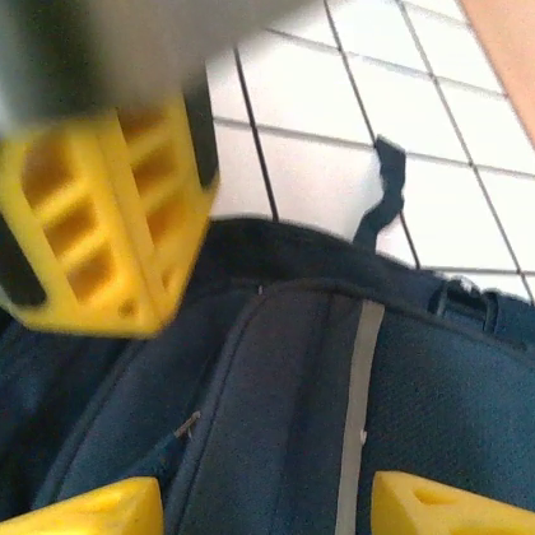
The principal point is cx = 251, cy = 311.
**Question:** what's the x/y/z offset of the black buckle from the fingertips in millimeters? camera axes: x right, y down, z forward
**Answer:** (111, -40, 178)

